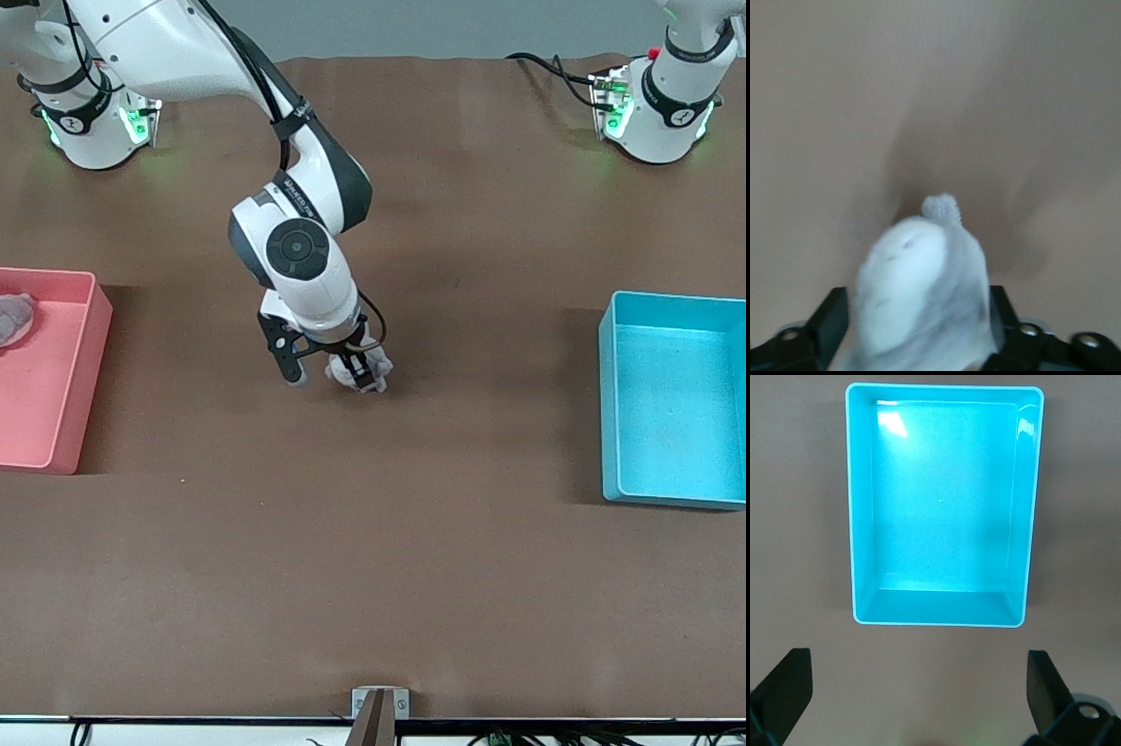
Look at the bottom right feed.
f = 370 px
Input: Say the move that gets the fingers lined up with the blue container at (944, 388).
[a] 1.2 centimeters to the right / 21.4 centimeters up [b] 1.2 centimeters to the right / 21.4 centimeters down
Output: a
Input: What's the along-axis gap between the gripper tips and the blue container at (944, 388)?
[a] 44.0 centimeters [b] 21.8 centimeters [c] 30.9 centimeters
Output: c
